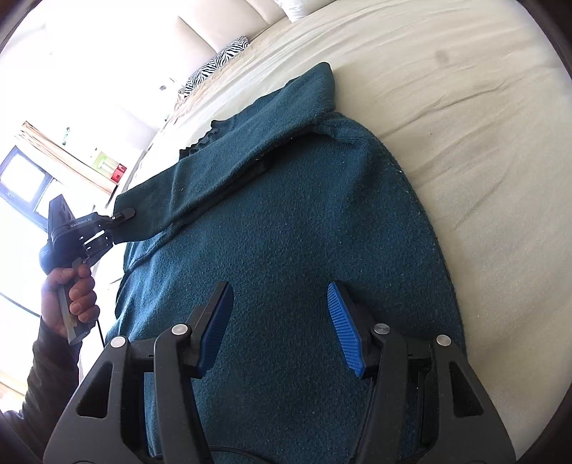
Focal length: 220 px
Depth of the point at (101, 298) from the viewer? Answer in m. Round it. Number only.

0.46

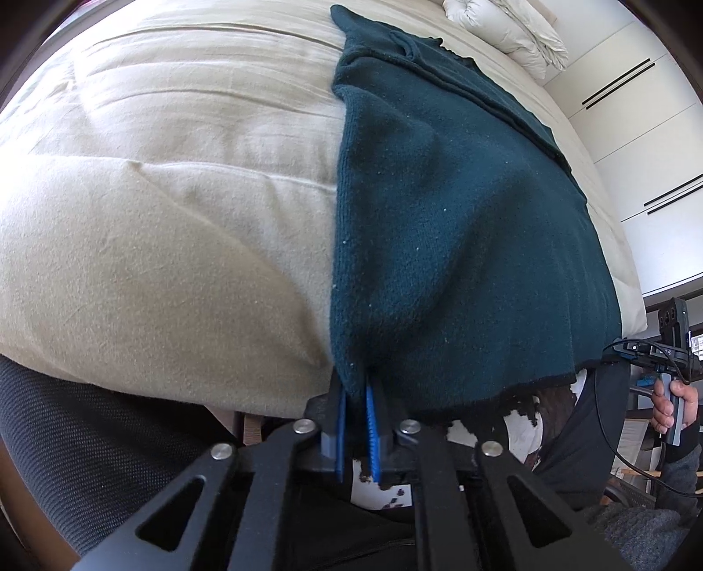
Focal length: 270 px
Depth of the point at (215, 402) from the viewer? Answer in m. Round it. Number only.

0.09

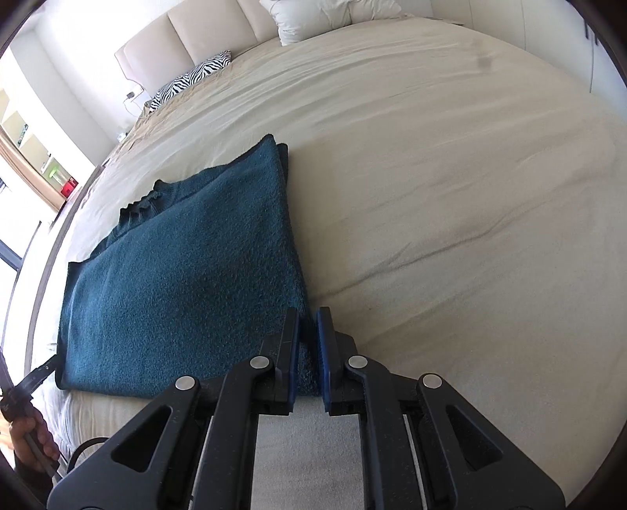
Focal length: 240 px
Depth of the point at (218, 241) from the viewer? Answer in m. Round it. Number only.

0.20

